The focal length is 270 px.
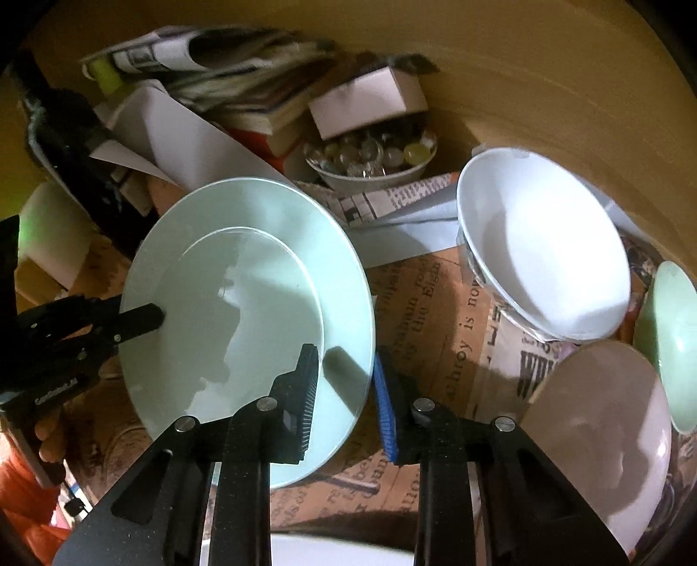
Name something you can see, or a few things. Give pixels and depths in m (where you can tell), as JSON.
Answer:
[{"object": "white bowl", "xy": [545, 248], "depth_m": 0.159}, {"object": "white box", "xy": [370, 100], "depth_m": 0.145}, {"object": "pinkish plate", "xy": [601, 431]}, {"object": "green dish", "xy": [671, 340]}]

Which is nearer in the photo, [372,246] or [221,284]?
[221,284]

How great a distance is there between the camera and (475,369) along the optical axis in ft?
0.45

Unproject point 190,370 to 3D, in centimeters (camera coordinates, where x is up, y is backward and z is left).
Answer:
(-5.7, -16.0, 10.2)

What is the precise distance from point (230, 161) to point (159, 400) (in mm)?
183

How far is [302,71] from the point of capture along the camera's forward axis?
14.8 centimetres

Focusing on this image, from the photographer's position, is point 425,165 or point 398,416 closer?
point 398,416

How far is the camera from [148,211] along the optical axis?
197 mm

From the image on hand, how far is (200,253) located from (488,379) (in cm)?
19.8

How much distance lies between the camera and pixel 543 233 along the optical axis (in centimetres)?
16.1

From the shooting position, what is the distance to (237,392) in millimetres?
152

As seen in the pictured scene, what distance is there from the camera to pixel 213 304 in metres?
0.17

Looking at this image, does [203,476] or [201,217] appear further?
[201,217]

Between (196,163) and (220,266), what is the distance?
0.08 meters

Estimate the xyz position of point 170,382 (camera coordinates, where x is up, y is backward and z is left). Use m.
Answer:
(-0.067, -0.155, 0.118)

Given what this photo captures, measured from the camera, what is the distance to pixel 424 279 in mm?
170

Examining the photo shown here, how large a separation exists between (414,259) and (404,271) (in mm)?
12

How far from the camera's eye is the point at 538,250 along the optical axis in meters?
0.16
